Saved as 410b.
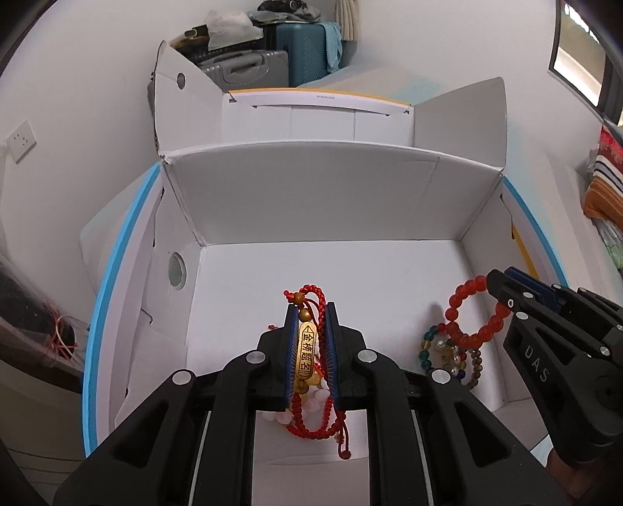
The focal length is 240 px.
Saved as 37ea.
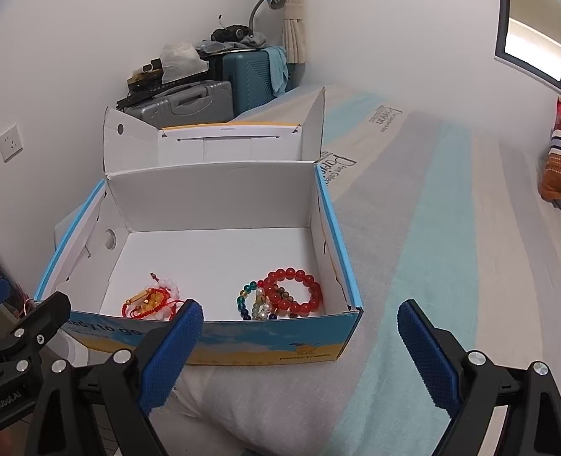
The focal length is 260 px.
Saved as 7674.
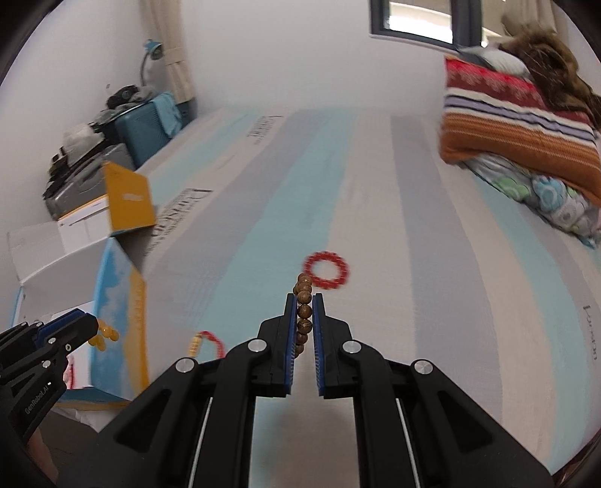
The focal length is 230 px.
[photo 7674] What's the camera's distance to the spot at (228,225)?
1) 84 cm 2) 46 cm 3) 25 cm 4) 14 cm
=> 2
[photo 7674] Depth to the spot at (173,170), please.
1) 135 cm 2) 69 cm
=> 2
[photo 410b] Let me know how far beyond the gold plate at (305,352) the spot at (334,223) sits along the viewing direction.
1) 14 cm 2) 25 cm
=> 1
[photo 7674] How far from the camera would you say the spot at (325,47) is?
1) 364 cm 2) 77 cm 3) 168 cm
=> 2
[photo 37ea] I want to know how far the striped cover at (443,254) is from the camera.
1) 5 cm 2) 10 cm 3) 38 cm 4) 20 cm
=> 3
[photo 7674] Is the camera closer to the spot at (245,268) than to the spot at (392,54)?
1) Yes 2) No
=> 1
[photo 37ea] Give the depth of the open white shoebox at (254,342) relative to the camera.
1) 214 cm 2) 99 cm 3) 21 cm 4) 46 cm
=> 3
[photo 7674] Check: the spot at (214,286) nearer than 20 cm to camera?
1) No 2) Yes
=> 1
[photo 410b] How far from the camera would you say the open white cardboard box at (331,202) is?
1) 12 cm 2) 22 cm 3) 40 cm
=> 2
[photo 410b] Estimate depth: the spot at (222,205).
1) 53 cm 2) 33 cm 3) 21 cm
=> 3
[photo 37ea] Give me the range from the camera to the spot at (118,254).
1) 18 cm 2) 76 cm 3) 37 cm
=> 3
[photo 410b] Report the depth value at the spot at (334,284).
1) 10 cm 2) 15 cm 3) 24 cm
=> 3
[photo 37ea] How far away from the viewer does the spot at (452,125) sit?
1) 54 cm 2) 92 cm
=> 2
